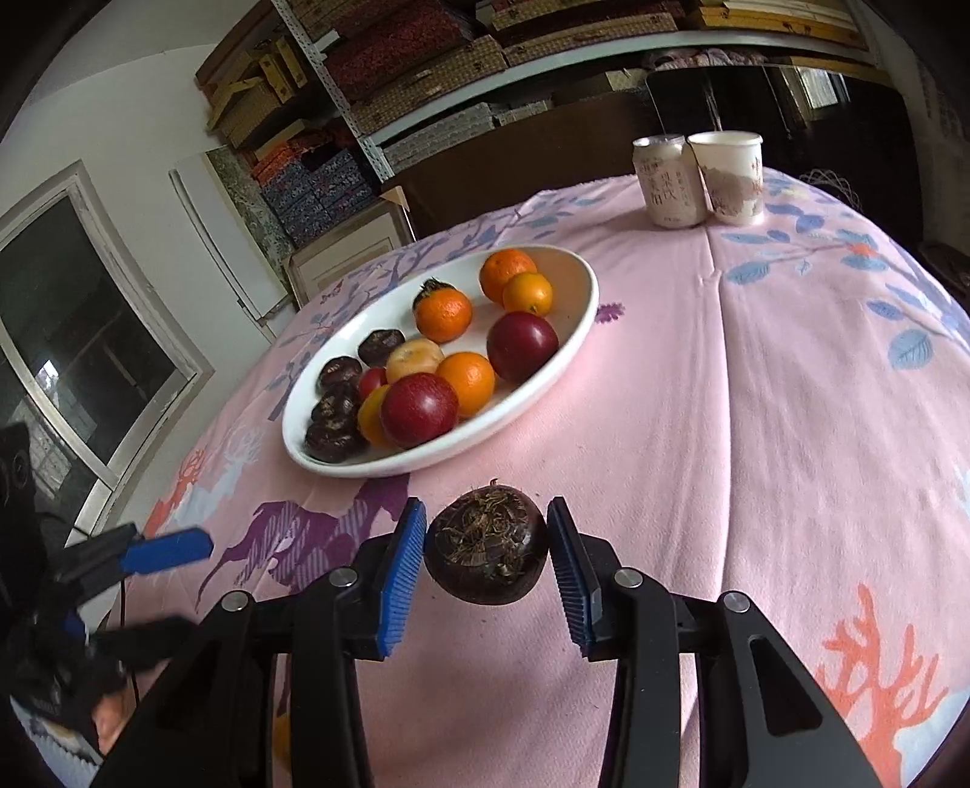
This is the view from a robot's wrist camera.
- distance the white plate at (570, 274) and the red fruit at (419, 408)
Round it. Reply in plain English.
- I get 6 inches.
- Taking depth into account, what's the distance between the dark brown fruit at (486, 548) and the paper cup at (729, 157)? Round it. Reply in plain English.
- Approximately 13 inches.
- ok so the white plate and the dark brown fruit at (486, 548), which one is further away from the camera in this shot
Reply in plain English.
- The white plate is deeper.
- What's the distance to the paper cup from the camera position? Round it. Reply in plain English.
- Approximately 8 inches.
